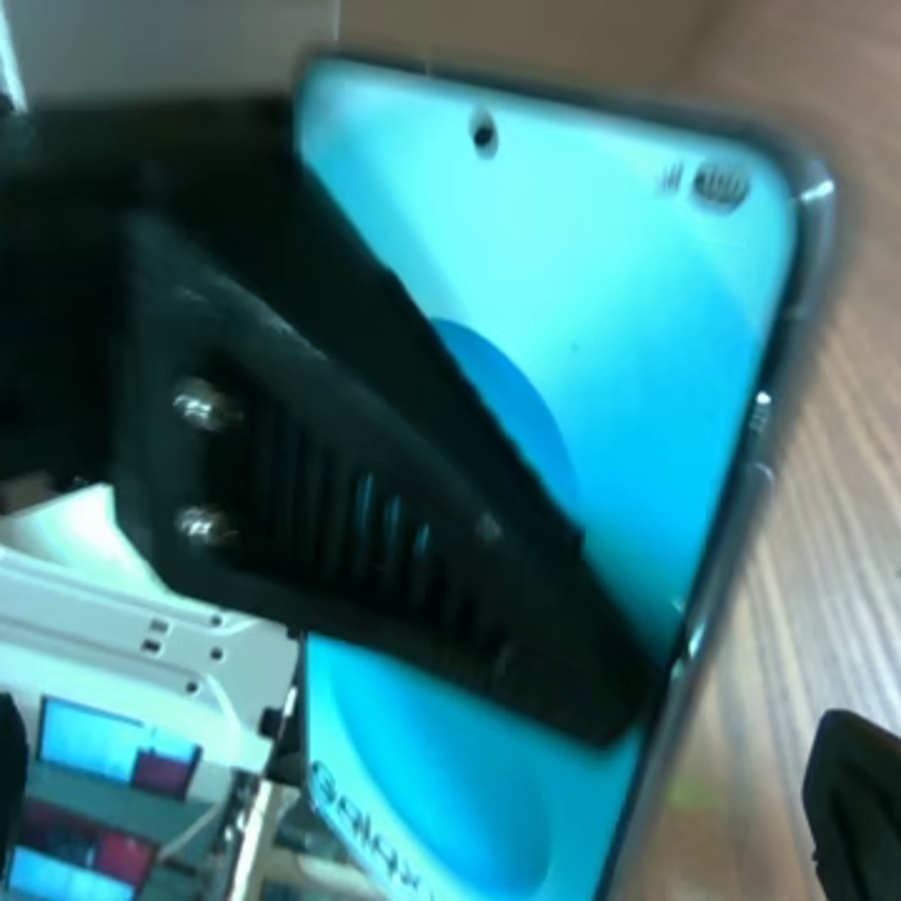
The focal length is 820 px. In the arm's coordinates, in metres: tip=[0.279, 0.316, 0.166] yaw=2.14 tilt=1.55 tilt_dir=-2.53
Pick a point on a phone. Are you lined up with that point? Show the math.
Phone: pixel (594, 229)
Where the gripper would land if lowered straight down: (573, 795)
Offset right in the image ≈ 0.060 m
Offset up in the image ≈ 0.006 m
Image right, in the arm's axes = (cos(yaw), sin(yaw)) = (cos(2.14), sin(2.14)) = (-0.539, 0.842)
Image up, in the arm's axes = (-sin(yaw), cos(yaw)) = (-0.842, -0.539)
Move = offset right × image right + offset up × image up = 0.060 × (-0.539, 0.842) + 0.006 × (-0.842, -0.539) = (-0.037, 0.047) m
New position = tip + move = (0.279, 0.316) + (-0.037, 0.047) = (0.242, 0.363) m
Distance to move = √((-0.037)² + 0.047²) = 0.060 m
Lined up (within 0.02 m)? 0.060 ≥ 0.02, so no
